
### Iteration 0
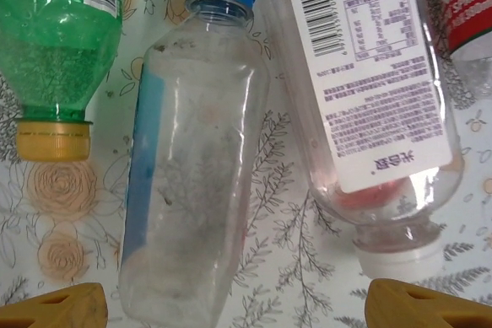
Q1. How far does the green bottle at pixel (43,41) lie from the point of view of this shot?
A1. 5.0 inches or so.

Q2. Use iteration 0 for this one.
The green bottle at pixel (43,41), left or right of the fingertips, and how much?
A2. 2.9 inches to the left or so.


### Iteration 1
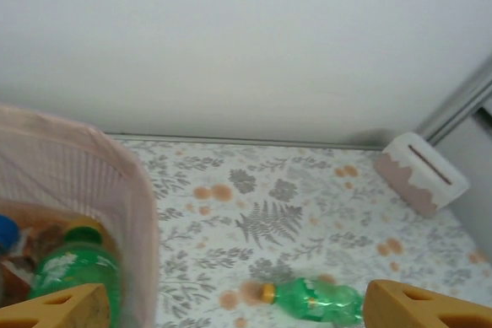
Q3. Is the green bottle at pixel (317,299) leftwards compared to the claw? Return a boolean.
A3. False


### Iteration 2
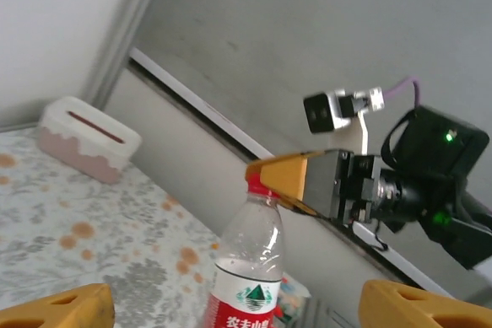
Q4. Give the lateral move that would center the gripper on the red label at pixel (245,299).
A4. Should be 0.4 inches to the right.


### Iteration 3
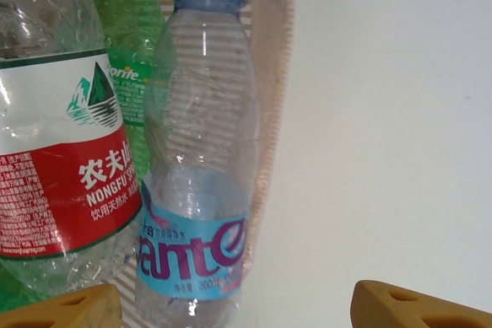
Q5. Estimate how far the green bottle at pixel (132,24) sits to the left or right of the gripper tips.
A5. Best guess: 1.9 inches to the left.

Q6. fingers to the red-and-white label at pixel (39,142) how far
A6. Around 3.0 inches to the red-and-white label at pixel (39,142).

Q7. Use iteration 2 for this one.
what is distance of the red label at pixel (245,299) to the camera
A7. It's 10.8 inches away.

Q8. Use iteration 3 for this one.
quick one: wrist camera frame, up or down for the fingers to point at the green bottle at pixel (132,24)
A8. Up, in its own frame.

